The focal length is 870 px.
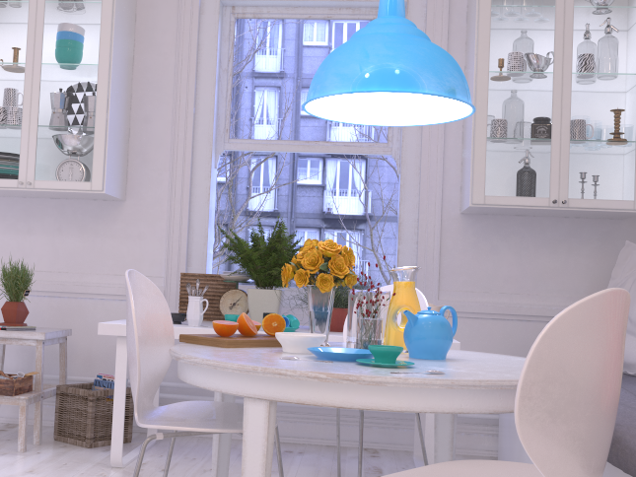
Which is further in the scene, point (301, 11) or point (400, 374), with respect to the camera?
point (301, 11)

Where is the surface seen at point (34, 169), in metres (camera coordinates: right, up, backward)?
(-1.44, 0.35, -4.35)

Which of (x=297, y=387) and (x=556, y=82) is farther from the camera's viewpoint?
(x=556, y=82)

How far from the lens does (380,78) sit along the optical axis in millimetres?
2661

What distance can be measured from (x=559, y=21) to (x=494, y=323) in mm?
1533

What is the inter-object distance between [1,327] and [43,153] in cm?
90

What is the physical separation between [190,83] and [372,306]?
247 centimetres

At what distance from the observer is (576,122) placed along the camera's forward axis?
167 inches

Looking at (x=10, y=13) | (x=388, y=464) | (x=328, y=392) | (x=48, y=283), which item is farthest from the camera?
(x=48, y=283)

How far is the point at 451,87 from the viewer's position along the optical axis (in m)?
2.72

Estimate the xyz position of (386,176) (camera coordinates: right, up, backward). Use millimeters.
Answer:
(614, 560, -8012)

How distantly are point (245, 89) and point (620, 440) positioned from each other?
3.16m

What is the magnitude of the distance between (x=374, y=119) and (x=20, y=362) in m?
2.62

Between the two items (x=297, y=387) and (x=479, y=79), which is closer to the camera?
(x=297, y=387)

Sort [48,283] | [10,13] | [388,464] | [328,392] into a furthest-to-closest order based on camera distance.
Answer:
[48,283] → [10,13] → [388,464] → [328,392]

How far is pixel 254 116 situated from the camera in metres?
4.86

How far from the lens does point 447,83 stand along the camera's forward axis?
2714mm

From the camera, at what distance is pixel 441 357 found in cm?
249

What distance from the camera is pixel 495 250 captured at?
15.1ft

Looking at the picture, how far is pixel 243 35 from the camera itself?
4.89 metres

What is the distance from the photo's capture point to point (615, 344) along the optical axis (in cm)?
162

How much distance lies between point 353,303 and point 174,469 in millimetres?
1499

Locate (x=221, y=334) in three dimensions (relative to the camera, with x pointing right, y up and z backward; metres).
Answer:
(-0.29, -0.29, -2.62)
